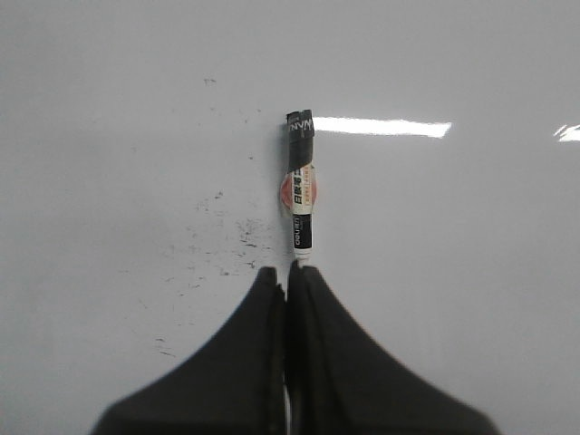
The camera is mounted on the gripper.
From the camera, how far is point 441,357?
15.7 inches
what is distance of point 536,300 to the camera
15.5 inches
Report the depth value at point 143,266.
14.8 inches
Depth of point 555,401 from the viewer?
16.0 inches
For this image, determine the depth of point 227,171.
14.4 inches
Checking: how far is point 160,333 from my camera right now?
15.1 inches
How far apart are point 160,333 and point 323,164 in real space, point to point?
7.9 inches
Estimate depth: point 323,164.
14.5 inches
